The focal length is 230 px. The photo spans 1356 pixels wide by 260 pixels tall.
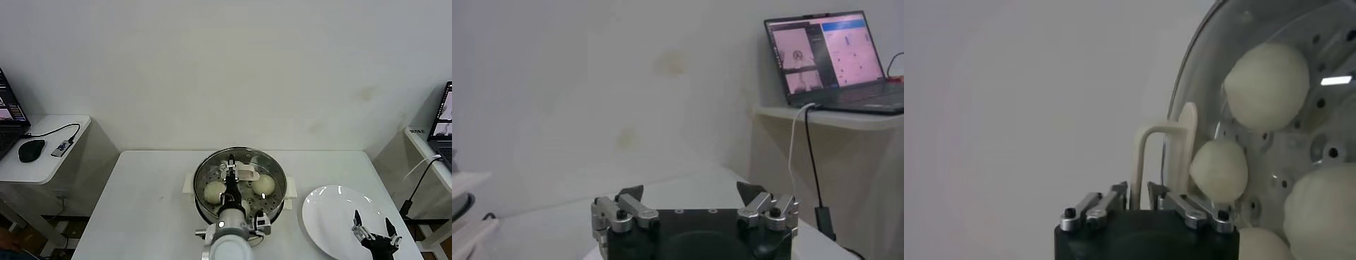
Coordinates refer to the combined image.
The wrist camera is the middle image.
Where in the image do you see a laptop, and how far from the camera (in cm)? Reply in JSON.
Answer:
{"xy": [833, 60], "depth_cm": 67.7}

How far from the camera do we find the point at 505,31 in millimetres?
530

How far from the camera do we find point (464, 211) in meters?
0.282

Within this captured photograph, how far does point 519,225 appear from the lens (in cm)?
54.0

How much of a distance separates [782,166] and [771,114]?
239 millimetres

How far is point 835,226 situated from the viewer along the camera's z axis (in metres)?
0.841

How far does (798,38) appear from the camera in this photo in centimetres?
66.7

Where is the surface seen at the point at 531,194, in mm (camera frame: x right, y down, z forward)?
(-387, 157, 599)

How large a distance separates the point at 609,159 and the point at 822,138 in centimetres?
67.6

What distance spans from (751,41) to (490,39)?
26.27 inches

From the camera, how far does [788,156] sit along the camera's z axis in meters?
0.773

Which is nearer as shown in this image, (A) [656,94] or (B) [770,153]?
(A) [656,94]

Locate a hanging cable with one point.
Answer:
(813, 162)

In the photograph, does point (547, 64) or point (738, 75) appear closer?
point (547, 64)

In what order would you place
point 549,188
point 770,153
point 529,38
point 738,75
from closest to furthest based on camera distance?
point 529,38 → point 549,188 → point 738,75 → point 770,153

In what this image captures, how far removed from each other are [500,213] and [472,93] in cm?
30.0

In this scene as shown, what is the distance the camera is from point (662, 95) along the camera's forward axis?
25.34 inches

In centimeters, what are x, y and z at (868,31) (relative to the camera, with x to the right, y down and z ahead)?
(59.2, -32.0, 72.3)

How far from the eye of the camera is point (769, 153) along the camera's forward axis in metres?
0.758
